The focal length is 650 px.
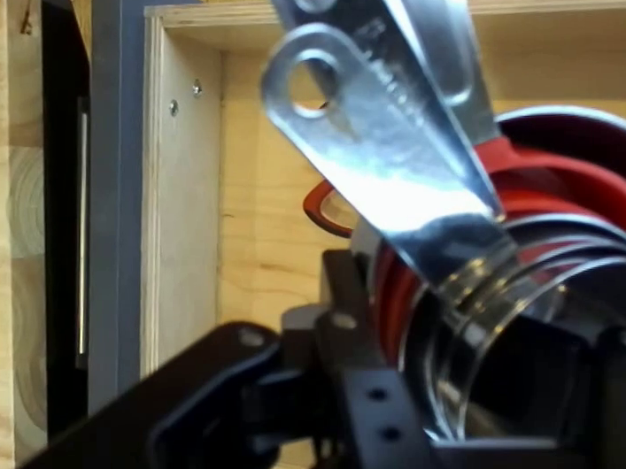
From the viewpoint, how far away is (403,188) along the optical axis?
0.130 m

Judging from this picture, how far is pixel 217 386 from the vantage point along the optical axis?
0.105 meters

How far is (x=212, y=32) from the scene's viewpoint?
0.385 meters

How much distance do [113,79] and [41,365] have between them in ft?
0.562

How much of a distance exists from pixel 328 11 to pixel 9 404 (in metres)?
0.316

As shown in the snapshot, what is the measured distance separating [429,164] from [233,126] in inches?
13.28

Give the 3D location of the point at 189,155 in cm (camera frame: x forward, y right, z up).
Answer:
(41.4, -8.0, 5.1)

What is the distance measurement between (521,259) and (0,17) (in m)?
0.310

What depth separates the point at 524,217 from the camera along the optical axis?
14.1 centimetres

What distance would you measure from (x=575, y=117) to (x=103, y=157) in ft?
0.865

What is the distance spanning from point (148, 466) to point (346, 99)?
0.239 feet

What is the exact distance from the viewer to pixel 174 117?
0.390m

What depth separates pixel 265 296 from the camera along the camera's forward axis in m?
0.456

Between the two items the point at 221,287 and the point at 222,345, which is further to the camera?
the point at 221,287

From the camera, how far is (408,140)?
0.127m

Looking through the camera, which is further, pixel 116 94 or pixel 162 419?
pixel 116 94

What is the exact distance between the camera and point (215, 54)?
43.5 centimetres

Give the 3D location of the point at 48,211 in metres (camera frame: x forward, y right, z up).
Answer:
(0.370, -0.156, 0.013)

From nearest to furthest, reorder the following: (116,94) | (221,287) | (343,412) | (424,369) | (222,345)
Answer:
(343,412) < (222,345) < (424,369) < (116,94) < (221,287)

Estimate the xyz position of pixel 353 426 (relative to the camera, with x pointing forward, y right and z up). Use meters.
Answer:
(0.091, 0.005, -0.026)

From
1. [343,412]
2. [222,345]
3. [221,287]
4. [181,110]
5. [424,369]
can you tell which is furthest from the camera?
[221,287]

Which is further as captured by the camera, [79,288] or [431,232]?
[79,288]

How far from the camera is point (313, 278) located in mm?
447
